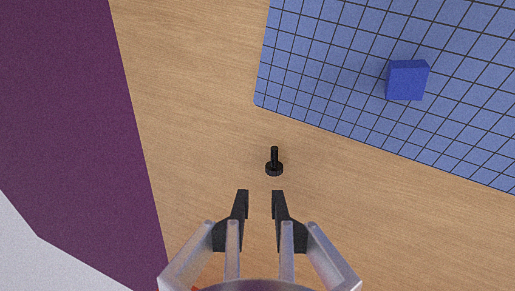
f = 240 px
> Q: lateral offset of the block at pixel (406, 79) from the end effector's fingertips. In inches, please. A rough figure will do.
5 in right
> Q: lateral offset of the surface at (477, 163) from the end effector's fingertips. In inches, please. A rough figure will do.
10 in right
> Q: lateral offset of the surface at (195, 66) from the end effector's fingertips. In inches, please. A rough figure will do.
4 in left
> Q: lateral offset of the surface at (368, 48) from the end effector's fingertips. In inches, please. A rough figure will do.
4 in right
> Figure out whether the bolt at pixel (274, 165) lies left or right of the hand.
Right
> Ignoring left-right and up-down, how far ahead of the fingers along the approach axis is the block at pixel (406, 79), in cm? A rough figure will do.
8 cm
